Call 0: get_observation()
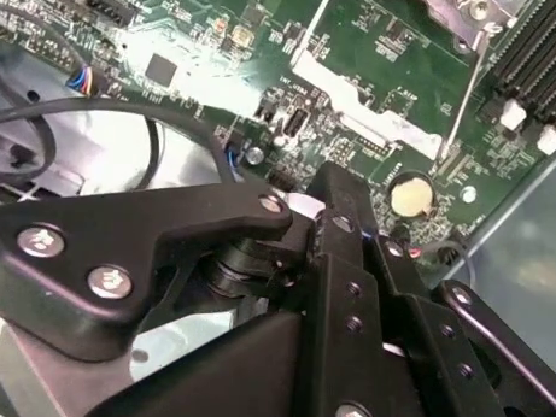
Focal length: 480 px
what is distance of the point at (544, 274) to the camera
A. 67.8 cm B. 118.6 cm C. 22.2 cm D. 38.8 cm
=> C
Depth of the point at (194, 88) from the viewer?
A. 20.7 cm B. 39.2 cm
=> A
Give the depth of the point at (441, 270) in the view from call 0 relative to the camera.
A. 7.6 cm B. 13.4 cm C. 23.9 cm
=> C
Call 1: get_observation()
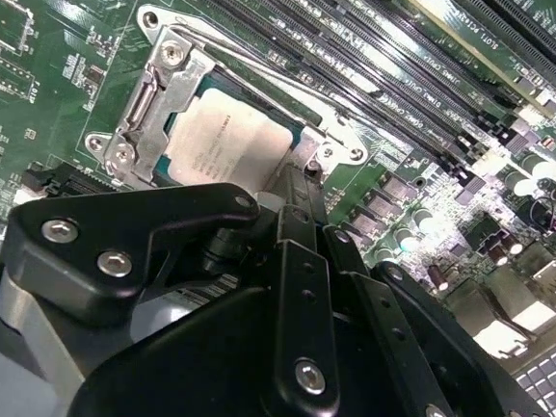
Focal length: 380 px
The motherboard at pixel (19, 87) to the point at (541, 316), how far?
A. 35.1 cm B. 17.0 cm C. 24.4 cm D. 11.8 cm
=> C
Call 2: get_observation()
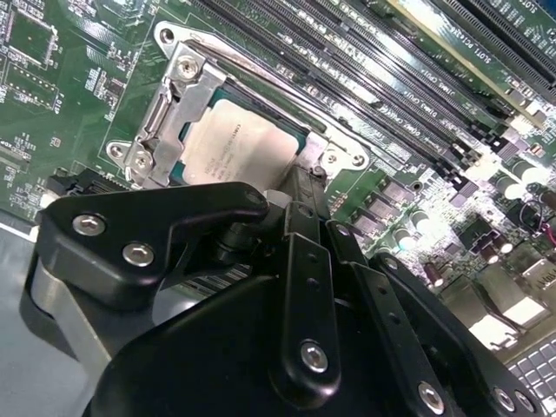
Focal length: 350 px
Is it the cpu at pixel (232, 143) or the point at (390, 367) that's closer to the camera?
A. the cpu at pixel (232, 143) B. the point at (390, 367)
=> B
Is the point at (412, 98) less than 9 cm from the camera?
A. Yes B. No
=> B
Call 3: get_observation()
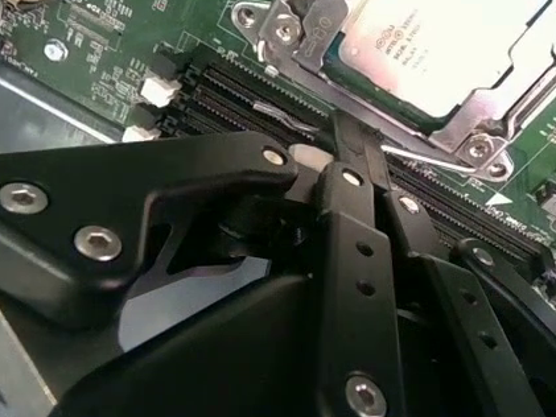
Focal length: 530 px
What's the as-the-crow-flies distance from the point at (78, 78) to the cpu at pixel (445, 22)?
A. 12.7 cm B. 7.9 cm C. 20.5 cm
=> A
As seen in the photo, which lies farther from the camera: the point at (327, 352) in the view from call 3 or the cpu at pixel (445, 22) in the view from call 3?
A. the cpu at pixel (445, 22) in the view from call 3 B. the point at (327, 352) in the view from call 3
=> A
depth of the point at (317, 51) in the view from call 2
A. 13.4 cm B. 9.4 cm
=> A
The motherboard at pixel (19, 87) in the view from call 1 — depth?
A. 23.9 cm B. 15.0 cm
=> B
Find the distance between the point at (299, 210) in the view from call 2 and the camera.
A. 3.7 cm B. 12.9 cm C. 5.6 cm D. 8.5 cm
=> B
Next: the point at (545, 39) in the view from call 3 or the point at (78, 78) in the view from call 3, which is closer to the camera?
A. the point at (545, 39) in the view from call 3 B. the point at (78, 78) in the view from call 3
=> A
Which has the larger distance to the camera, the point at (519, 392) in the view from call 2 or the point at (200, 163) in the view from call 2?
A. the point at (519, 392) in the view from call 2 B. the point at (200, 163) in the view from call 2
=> B
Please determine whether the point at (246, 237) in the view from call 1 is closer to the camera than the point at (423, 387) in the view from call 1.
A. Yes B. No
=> B
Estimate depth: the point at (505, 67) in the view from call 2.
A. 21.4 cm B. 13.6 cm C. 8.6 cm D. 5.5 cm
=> B
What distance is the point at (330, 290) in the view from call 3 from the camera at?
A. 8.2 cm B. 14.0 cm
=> A
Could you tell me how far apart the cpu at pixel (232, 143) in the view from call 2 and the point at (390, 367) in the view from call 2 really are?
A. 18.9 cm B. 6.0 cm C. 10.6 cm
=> C
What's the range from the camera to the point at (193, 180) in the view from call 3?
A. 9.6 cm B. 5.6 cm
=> A
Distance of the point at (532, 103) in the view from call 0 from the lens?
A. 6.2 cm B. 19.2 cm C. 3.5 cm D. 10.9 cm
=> B
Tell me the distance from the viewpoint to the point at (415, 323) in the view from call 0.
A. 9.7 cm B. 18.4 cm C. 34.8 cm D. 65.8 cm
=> A
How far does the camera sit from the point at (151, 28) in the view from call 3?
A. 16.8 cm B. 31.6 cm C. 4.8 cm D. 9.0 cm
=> A
